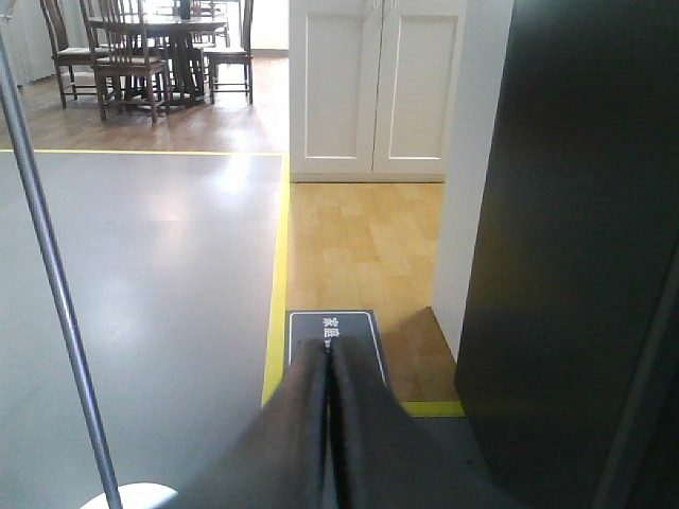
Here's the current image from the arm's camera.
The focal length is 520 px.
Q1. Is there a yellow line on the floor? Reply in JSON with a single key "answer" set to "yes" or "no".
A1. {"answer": "yes"}

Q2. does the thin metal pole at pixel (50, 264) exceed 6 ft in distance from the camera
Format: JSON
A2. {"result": false}

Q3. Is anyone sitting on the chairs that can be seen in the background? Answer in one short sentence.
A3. No, nobody can be seen sitting on the chairs.

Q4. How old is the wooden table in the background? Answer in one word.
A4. Unknown

